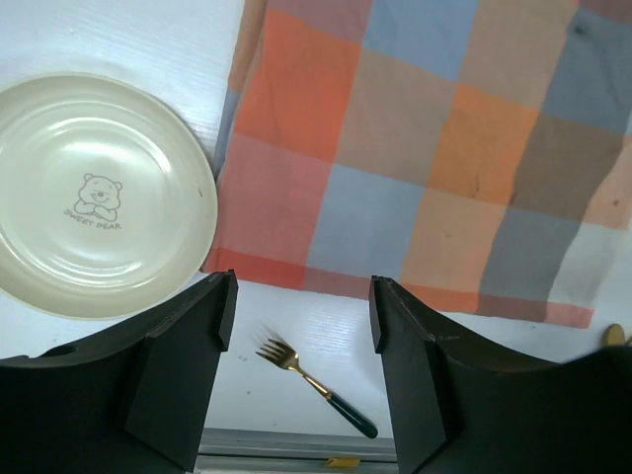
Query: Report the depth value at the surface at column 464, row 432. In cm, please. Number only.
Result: 6.2
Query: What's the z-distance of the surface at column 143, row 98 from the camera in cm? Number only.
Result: 31.9
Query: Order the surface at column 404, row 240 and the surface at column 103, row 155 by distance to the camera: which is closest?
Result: surface at column 103, row 155
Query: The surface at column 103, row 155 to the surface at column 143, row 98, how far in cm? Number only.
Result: 5.9
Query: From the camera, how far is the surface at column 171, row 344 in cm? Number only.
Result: 9.3
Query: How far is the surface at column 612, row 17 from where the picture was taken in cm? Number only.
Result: 39.3
